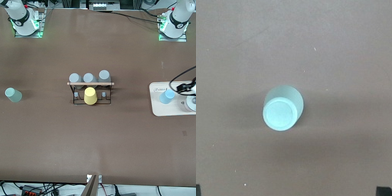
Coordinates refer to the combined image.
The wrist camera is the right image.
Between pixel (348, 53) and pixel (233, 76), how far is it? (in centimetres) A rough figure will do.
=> 22 centimetres
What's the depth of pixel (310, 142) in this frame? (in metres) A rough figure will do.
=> 0.58 metres
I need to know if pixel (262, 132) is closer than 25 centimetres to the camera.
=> No
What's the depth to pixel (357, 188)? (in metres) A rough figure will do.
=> 0.59 metres
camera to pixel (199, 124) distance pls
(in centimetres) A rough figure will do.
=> 58 centimetres
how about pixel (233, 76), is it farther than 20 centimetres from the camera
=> Yes
